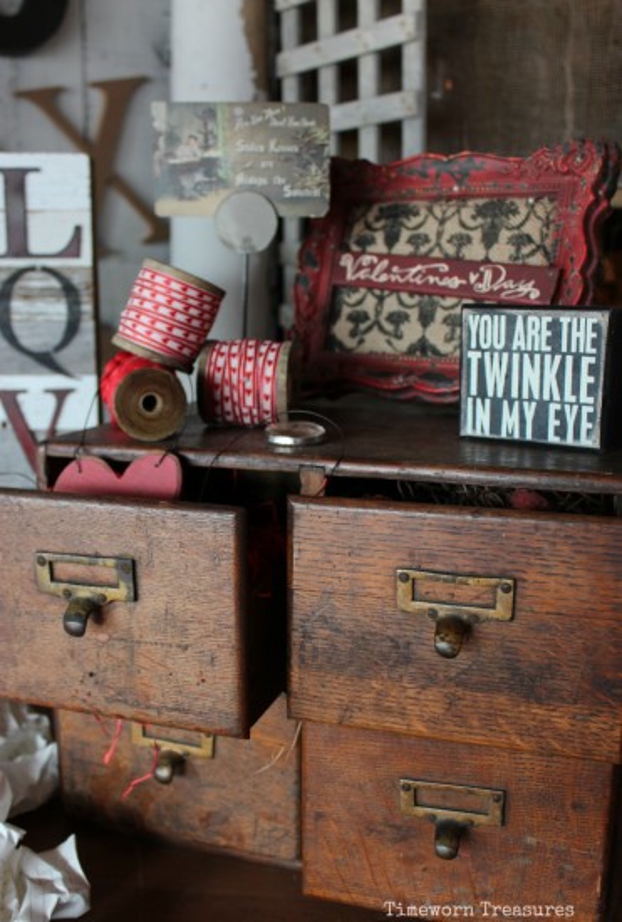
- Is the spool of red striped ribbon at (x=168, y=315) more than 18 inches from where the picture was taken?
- Yes.
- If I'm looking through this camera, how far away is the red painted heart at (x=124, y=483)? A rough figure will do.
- 33 inches.
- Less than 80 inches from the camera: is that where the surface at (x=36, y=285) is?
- Yes.
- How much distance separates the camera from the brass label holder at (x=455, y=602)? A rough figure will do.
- 30 inches.
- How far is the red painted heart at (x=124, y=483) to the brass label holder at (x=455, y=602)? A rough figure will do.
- 8 inches.
